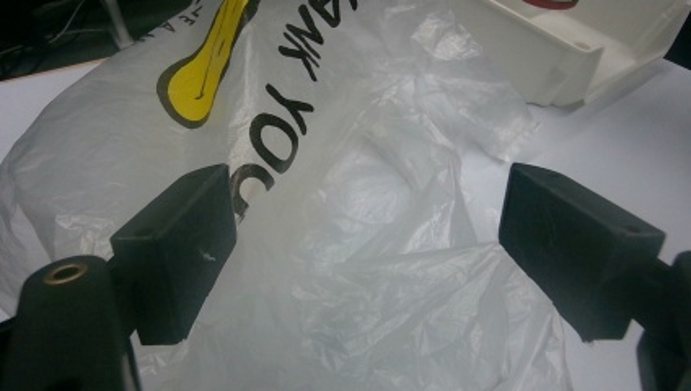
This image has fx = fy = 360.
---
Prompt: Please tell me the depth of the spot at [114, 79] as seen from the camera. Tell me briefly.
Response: The depth is 191 mm.

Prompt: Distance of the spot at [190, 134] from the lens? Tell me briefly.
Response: Approximately 185 mm.

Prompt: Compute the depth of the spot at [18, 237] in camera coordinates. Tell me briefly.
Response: 135 mm.

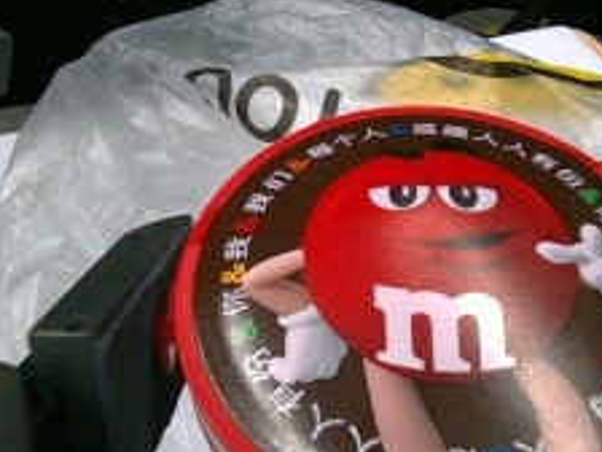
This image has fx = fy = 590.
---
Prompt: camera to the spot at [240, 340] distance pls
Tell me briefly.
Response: Somewhere near 57 mm.

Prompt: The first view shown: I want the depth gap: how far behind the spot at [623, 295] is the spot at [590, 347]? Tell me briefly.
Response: Roughly 163 mm.

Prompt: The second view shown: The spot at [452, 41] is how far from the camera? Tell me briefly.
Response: Looks like 288 mm.

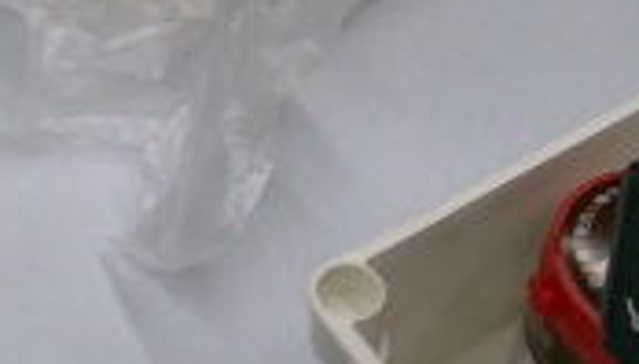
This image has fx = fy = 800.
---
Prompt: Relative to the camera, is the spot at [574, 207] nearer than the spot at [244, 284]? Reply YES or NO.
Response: YES.

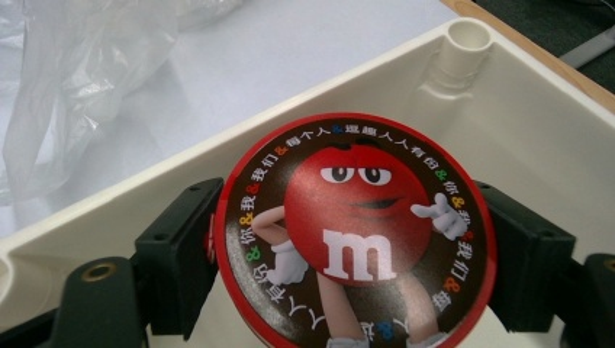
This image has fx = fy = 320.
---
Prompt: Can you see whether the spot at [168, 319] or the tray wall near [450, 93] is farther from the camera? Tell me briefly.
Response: The tray wall near [450, 93] is further away.

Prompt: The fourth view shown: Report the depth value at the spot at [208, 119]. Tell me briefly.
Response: Close to 204 mm.

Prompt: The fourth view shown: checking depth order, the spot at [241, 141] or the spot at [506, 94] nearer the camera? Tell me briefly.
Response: Looks like the spot at [241, 141].

